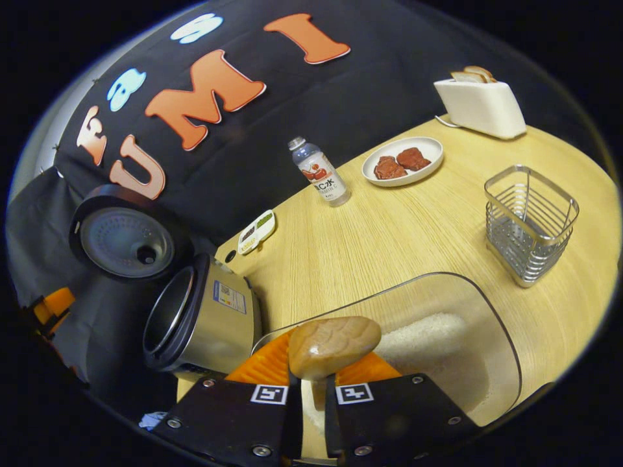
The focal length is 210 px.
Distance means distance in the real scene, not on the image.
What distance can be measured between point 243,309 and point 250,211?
1.828ft

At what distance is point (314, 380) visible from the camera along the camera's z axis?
7.7cm

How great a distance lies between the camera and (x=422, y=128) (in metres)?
0.516

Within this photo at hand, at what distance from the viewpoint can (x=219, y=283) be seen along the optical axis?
278mm

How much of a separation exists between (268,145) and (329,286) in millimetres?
532

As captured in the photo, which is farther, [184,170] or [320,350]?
[184,170]

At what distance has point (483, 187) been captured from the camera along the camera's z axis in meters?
0.246

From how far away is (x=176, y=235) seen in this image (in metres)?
0.299

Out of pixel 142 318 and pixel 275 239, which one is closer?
pixel 142 318

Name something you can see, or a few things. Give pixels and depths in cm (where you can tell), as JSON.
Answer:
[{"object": "clear oblong plastic container", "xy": [477, 324]}, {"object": "smooth brown wooden spoon", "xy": [334, 344]}, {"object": "pale wood-grain table", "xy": [386, 240], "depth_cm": 31.4}]

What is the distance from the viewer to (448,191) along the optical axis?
11.64 inches

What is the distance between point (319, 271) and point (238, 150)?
20.47 inches

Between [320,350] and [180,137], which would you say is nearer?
[320,350]

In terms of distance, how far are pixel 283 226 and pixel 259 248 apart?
0.101 m

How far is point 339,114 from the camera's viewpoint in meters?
0.542

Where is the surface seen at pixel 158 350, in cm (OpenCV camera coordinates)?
(-21.0, 18.0, 17.9)

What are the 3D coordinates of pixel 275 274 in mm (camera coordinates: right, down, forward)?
(-77, 99, 436)

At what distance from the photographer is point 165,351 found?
0.175 metres
